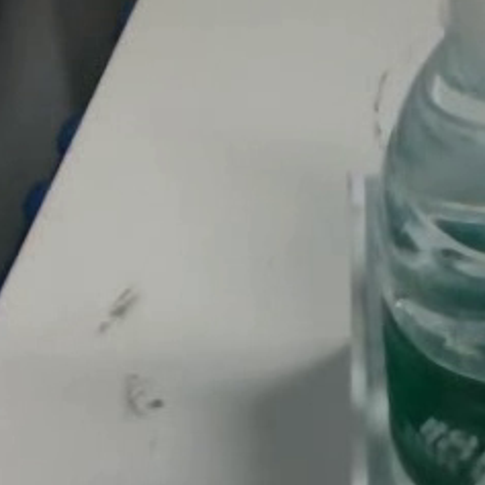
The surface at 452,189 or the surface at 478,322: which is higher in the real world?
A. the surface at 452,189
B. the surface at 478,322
A.
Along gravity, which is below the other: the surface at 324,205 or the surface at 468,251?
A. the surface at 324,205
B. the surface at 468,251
A.
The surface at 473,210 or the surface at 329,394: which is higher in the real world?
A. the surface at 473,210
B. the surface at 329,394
A.
